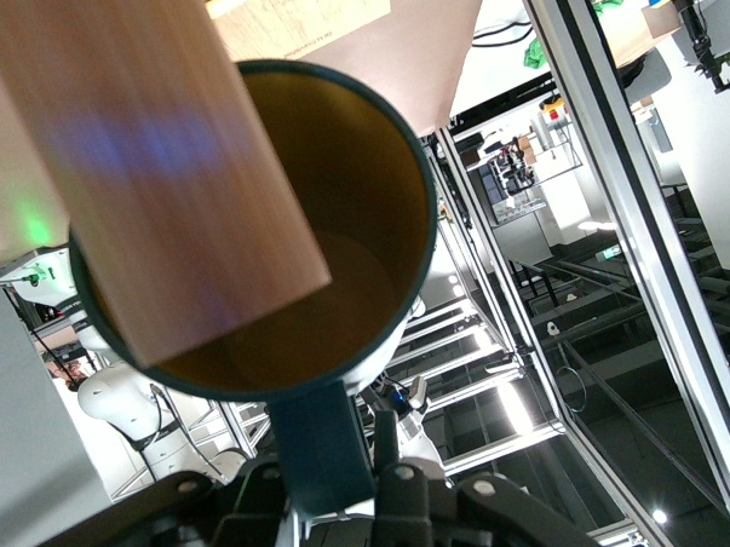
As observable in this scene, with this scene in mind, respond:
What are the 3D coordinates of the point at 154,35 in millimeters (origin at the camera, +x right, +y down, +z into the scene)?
(-31, -35, 69)

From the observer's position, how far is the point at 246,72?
0.352 feet

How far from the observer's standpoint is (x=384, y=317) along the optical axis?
169 millimetres

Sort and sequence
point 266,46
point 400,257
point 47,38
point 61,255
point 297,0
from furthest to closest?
1. point 61,255
2. point 266,46
3. point 297,0
4. point 400,257
5. point 47,38

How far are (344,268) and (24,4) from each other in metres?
0.123

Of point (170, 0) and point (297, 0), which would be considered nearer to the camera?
point (170, 0)

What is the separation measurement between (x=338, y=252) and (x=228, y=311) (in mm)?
105

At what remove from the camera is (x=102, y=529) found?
95mm

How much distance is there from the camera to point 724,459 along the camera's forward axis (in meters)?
0.475

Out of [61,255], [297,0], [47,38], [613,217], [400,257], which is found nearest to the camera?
[47,38]

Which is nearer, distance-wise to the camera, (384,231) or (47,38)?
(47,38)

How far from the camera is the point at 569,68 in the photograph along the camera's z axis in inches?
17.57

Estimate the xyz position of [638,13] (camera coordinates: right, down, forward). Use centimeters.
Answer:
(73.4, -69.7, 123.3)

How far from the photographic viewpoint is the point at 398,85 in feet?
3.253

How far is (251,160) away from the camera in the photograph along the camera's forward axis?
7.4cm

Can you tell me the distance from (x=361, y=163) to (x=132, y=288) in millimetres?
77

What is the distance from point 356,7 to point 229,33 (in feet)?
0.540

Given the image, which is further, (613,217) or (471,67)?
(471,67)

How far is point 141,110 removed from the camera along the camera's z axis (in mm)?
71

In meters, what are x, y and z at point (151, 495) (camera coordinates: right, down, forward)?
(-0.048, 0.050, 0.107)

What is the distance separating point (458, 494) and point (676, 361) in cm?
47.2

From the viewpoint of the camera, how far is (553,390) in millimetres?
1613

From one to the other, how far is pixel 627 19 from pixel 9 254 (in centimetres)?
161.2
